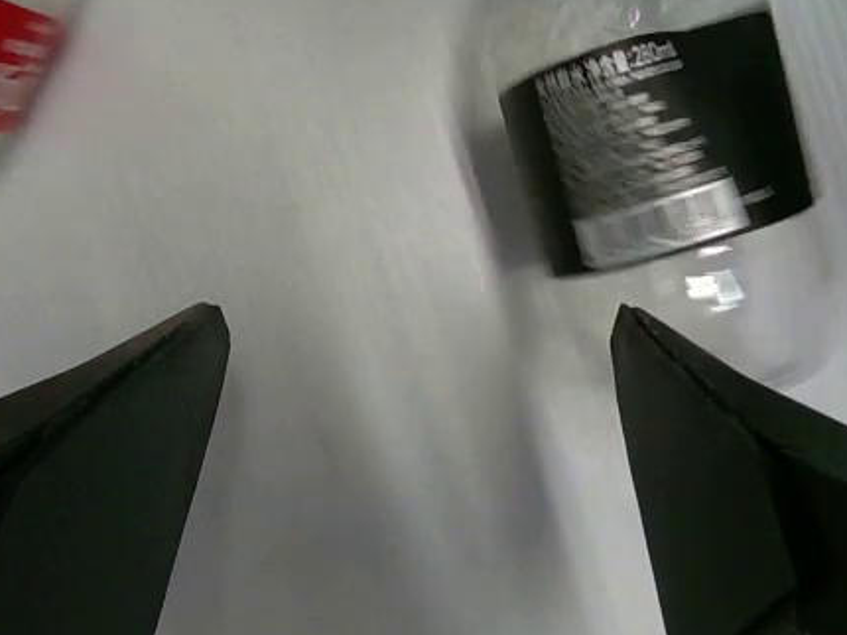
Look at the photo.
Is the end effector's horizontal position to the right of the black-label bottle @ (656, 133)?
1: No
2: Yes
1

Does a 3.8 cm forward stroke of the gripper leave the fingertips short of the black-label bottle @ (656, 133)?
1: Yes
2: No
2

